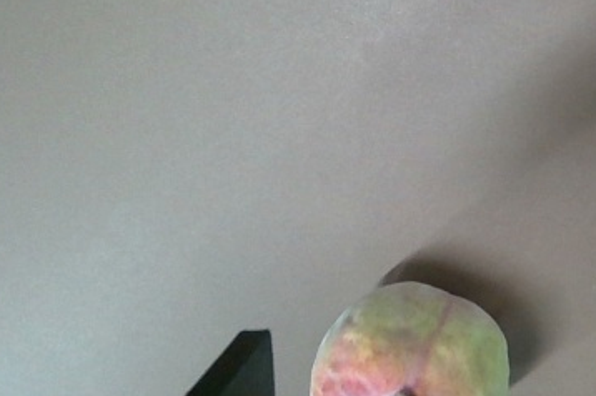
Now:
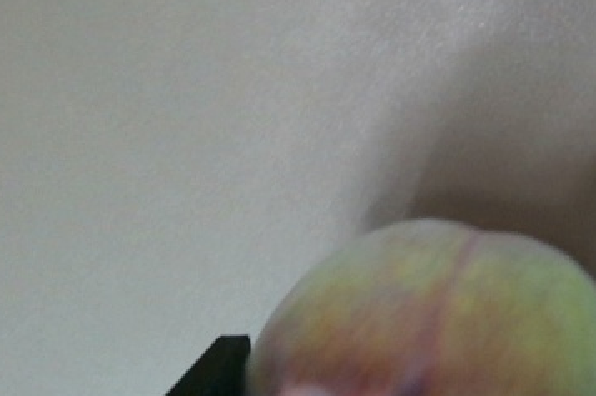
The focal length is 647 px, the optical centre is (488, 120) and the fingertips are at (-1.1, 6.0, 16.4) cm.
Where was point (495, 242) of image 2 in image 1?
[460, 311]
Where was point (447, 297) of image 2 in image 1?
[434, 342]
